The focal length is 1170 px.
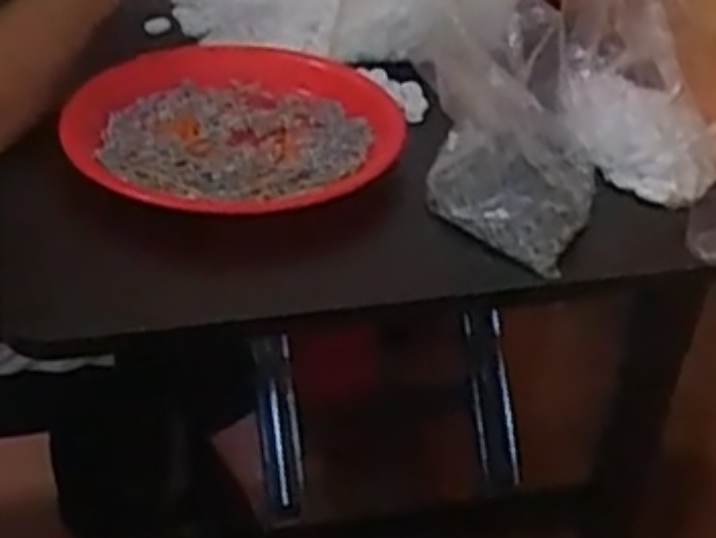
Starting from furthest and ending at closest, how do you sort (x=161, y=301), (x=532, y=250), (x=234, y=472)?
(x=234, y=472)
(x=161, y=301)
(x=532, y=250)

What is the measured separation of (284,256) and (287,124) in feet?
0.436

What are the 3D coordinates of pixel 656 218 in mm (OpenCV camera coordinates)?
(204, -35, 811)

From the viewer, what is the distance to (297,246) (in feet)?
2.615

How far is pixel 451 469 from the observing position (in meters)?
1.017

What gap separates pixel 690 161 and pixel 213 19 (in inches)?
19.63

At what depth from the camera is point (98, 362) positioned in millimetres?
1049

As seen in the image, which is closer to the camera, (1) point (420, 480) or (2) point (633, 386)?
(2) point (633, 386)

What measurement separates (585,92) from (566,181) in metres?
0.134

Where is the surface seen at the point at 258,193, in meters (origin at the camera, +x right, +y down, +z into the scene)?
(-0.067, -0.051, 0.790)

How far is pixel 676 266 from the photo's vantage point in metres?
0.766

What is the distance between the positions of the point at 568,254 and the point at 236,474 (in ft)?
1.630

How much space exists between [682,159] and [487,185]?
14.0 cm

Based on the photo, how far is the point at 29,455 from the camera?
55.02 inches

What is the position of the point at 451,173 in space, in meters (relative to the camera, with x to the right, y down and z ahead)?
(0.064, -0.065, 0.806)

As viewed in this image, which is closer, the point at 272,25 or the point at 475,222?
the point at 475,222

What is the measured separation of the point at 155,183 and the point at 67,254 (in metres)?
0.089

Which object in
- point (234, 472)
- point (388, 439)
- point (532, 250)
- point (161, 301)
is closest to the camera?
point (532, 250)

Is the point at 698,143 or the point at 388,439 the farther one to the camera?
the point at 388,439

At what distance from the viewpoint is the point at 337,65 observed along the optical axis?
95.2 cm

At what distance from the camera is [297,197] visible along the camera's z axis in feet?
2.579

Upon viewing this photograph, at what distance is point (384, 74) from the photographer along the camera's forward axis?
3.161ft

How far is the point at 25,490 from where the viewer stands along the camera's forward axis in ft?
4.743
